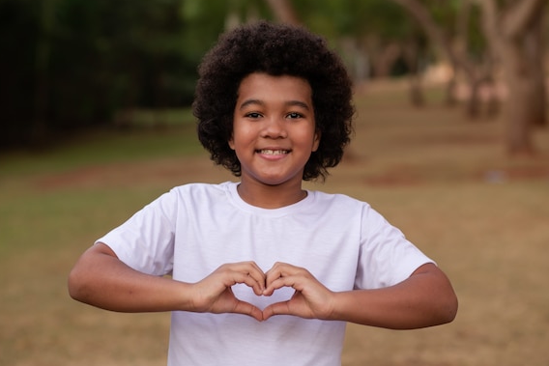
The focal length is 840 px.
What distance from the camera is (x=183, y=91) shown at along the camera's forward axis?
35.7 metres

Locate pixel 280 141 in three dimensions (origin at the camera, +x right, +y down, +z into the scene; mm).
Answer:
(15, -101, 2052)

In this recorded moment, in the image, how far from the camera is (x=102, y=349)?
5190 millimetres

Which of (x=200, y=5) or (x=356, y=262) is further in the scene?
(x=200, y=5)

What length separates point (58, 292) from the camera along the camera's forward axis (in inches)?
265

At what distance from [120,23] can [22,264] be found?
63.0 ft

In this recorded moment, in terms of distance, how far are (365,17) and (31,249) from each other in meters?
27.6

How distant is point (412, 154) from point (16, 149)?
1166 cm

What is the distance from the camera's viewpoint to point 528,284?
21.5 feet

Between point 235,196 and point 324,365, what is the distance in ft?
1.55

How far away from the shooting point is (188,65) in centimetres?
3511

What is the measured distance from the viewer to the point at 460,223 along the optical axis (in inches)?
360

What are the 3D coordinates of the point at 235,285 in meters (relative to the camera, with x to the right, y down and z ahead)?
(-0.09, 0.24, 2.00)

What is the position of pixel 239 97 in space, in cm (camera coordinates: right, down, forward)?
(-9, -22, 215)

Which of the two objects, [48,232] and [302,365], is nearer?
[302,365]

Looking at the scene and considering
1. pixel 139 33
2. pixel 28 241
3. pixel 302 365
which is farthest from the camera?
pixel 139 33

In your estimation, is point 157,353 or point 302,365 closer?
point 302,365

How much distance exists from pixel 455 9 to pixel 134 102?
43.7 ft

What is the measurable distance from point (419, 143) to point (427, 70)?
5032 cm

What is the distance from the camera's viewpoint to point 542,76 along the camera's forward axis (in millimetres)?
22535

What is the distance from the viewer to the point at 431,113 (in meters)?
30.5

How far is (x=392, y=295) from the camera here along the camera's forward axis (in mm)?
1822

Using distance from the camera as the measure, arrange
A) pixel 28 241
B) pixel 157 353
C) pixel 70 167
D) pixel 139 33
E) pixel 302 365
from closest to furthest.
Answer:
pixel 302 365, pixel 157 353, pixel 28 241, pixel 70 167, pixel 139 33
